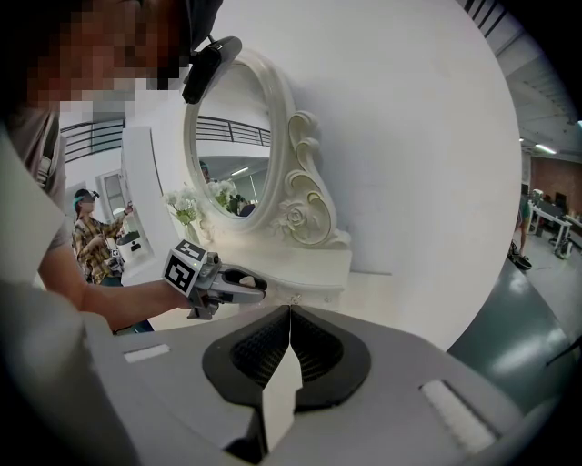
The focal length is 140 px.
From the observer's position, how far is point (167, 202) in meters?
0.441

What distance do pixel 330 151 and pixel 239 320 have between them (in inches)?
13.01

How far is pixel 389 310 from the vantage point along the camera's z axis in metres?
0.321

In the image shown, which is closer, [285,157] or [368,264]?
[285,157]

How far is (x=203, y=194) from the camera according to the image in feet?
1.849

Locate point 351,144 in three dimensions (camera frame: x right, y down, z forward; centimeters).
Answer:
(12.9, -19.1, 24.4)

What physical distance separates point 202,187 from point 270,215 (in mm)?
428

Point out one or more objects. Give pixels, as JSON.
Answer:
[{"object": "carved mirror", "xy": [228, 146]}]

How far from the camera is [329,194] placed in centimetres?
31.0

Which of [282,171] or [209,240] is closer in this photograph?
[282,171]

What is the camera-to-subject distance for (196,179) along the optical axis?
0.547 metres

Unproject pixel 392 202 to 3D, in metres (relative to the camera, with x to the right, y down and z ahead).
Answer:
(0.225, -0.072, 0.257)

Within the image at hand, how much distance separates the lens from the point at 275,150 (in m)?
0.291

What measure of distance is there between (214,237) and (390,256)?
71.6 cm

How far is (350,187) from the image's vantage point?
0.286 metres

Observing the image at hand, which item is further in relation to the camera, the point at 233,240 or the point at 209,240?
the point at 209,240

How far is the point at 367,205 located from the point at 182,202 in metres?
0.638

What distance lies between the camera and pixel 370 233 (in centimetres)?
30.7
